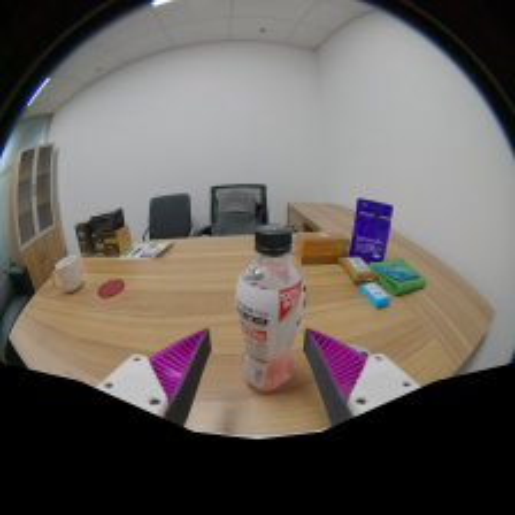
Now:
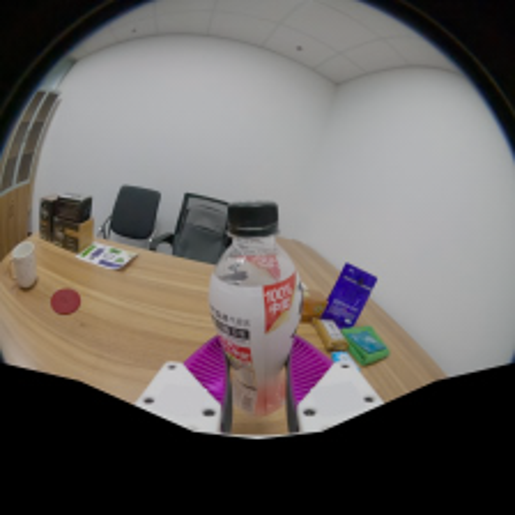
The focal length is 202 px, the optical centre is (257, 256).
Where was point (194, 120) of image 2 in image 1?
[197, 122]
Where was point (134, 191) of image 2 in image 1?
[164, 200]
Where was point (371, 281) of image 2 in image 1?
[387, 210]
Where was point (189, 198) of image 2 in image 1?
[216, 190]
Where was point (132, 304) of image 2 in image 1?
[170, 276]
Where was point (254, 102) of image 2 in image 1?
[245, 89]
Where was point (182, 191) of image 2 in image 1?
[208, 186]
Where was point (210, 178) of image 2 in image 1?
[230, 168]
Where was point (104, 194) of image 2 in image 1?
[137, 211]
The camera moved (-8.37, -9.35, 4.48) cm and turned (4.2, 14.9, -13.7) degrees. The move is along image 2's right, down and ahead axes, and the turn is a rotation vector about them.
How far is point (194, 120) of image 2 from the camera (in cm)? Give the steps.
Match in image 1: (197, 122)
Lens distortion: too large to triangulate
Estimated depth ≈ 135.7 cm
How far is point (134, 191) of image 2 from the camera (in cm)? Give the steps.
Match in image 1: (164, 200)
Lens distortion: too large to triangulate
Estimated depth ≈ 125.0 cm
